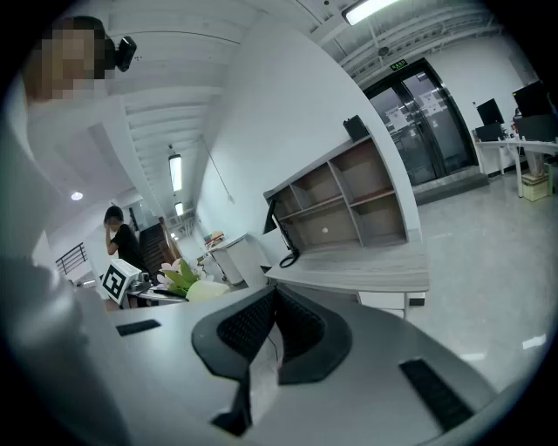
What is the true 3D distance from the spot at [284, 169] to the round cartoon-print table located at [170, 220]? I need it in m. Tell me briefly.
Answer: This photo doesn't show any round cartoon-print table.
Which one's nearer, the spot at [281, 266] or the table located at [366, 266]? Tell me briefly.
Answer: It's the table located at [366, 266].
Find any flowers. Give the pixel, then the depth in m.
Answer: [178, 273], 0.259 m
